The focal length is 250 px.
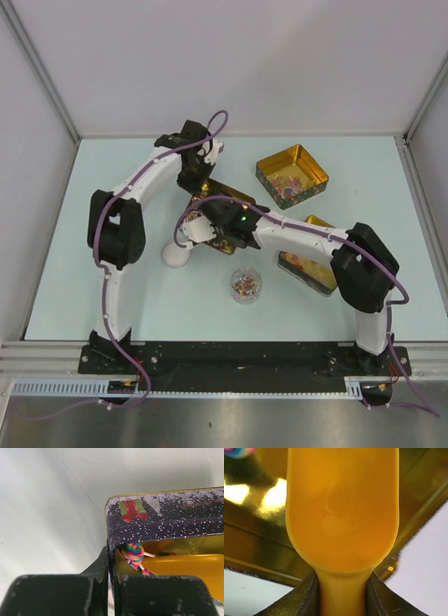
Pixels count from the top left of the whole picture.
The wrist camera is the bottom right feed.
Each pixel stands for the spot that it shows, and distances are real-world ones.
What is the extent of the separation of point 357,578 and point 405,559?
51.4 cm

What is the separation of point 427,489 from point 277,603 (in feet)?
0.531

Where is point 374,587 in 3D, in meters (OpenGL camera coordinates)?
(0.017, -0.024, -0.106)

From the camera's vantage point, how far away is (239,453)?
155 millimetres

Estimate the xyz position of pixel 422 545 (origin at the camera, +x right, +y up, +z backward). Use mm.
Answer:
(195, -30, -557)

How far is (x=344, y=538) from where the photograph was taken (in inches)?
4.53

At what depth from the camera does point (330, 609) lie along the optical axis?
4.41 inches

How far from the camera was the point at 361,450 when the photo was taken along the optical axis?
11.9 centimetres

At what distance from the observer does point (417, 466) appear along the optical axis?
207mm

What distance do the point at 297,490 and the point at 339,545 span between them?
3.1 cm

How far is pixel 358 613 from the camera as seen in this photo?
0.113 metres

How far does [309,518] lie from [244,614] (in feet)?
0.811

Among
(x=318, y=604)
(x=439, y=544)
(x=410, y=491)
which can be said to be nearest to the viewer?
(x=318, y=604)

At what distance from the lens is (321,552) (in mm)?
114

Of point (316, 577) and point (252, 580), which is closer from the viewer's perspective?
point (316, 577)

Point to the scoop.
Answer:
(341, 503)

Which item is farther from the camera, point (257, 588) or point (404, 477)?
point (257, 588)

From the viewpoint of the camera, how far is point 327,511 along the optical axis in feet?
0.384
